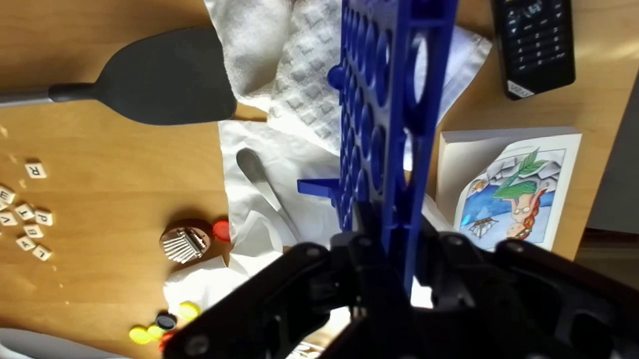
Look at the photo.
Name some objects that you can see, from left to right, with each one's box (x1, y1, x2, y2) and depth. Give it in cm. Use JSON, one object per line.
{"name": "black spatula", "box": [0, 27, 237, 126], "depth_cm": 35.9}
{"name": "yellow game disc", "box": [129, 326, 152, 345], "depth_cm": 56.7}
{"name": "yellow game disc", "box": [147, 325, 166, 341], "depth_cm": 56.3}
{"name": "white towel", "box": [205, 0, 491, 155], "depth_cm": 32.3}
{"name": "red game disc", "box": [213, 220, 231, 242], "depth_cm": 46.0}
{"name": "silver spoon", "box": [236, 148, 302, 242], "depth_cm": 41.4}
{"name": "white book", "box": [436, 127, 581, 250], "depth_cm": 37.5}
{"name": "mermaid card", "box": [454, 135, 580, 250], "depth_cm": 38.1}
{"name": "black remote control", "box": [492, 0, 576, 100], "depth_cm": 31.4}

